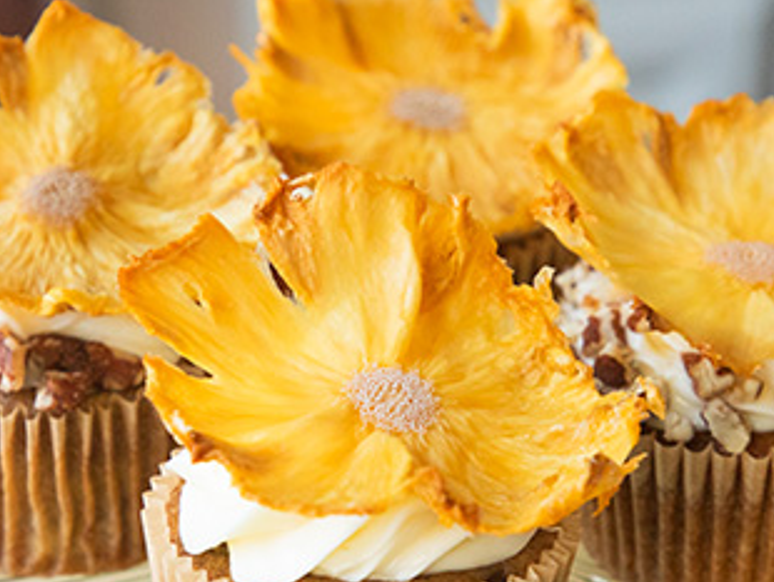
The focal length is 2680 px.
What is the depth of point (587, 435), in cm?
43.1
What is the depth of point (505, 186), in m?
0.516
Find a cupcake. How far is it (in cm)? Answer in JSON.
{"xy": [365, 475], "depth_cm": 42.0}
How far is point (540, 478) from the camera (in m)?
0.426
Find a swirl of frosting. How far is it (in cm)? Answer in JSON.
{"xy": [320, 538], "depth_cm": 42.9}
